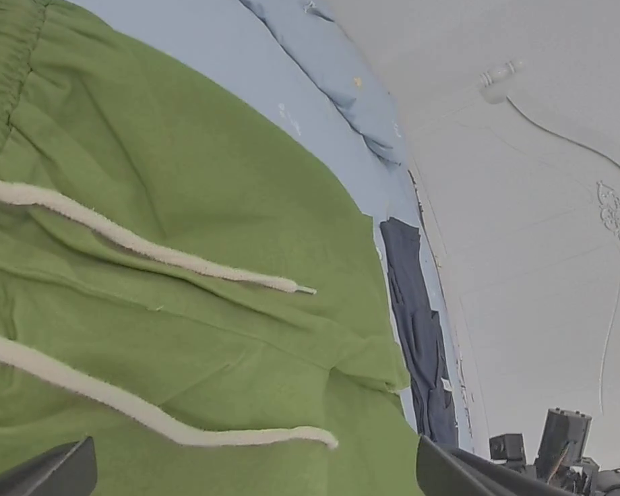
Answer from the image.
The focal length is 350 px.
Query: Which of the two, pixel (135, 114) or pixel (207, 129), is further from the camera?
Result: pixel (207, 129)
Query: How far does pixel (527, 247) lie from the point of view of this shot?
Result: around 92.3 centimetres
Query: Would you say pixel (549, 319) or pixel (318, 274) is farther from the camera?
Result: pixel (549, 319)
